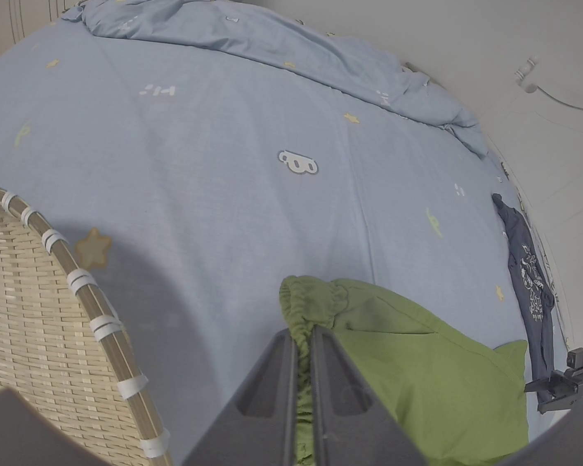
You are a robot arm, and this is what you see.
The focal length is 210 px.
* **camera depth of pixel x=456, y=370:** 17.1 cm
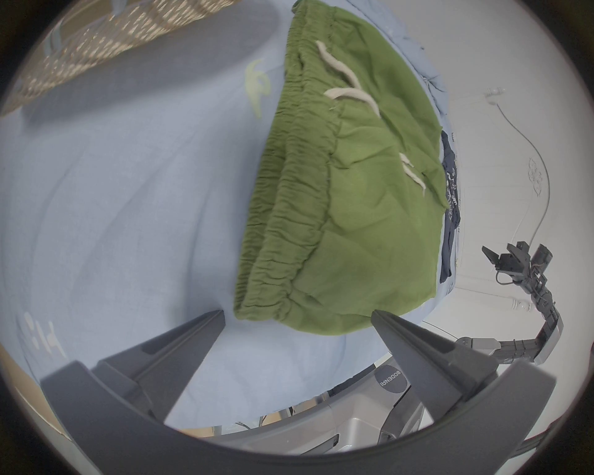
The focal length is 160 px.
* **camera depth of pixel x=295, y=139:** 8.8 cm
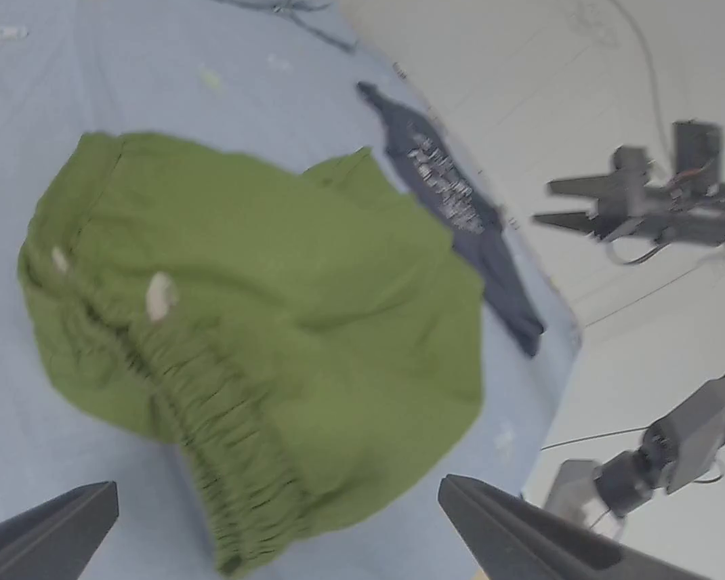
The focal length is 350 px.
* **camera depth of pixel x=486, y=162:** 103.3 cm
